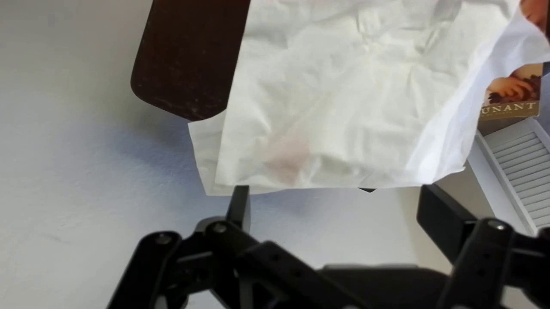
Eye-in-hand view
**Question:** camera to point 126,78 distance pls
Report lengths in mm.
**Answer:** Maybe 799 millimetres.

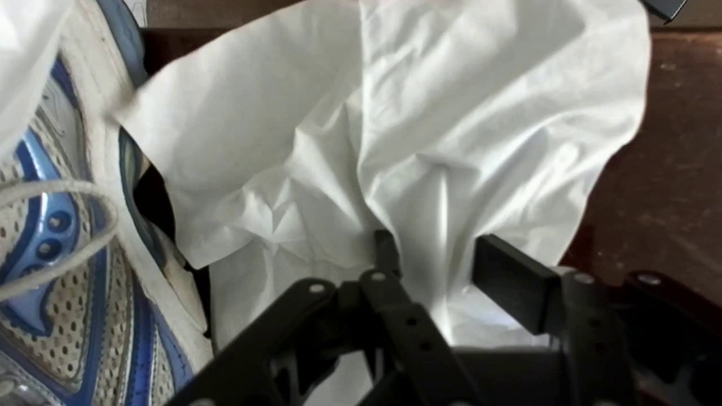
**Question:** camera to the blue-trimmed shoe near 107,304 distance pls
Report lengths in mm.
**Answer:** Maybe 157 millimetres.

